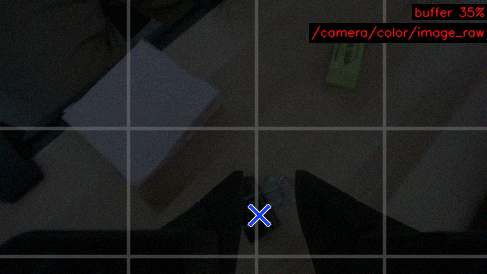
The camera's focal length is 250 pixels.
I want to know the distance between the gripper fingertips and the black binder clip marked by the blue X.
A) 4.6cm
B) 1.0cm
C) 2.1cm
A) 4.6cm
